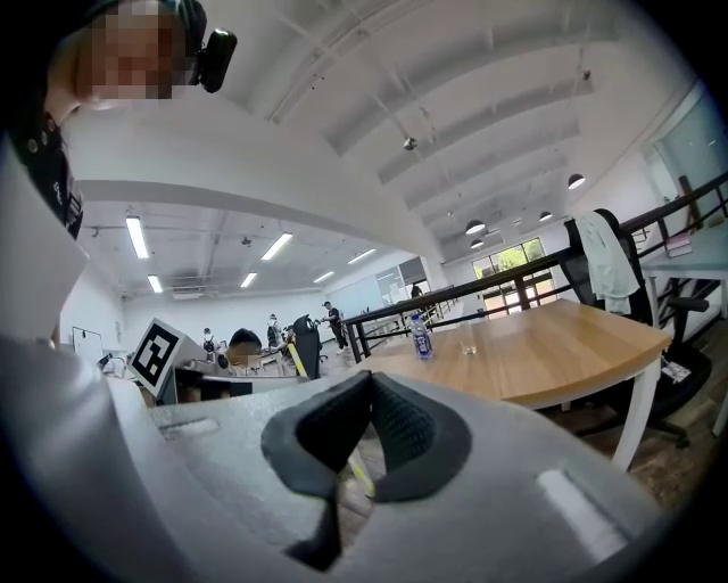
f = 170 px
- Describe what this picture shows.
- A fisheye view from a gripper with dark jaws shows a wooden table with a bottle on it, a chair with a light garment draped over it, and several people in a bright white workspace.
- Work out whether the surface at (223, 216) or the cup at (468, 347) is the more distant one.
- the surface at (223, 216)
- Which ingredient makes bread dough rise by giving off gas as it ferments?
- Yeast
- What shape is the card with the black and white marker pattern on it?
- Roughly square
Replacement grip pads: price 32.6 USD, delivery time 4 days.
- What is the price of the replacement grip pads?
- 32.6 USD
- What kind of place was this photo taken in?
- It is a large, bright indoor workspace with white walls and a high white ceiling.
- Can you estimate how far the surface at (291, 248) is from the cup at (468, 347)?
- 5.44 metres
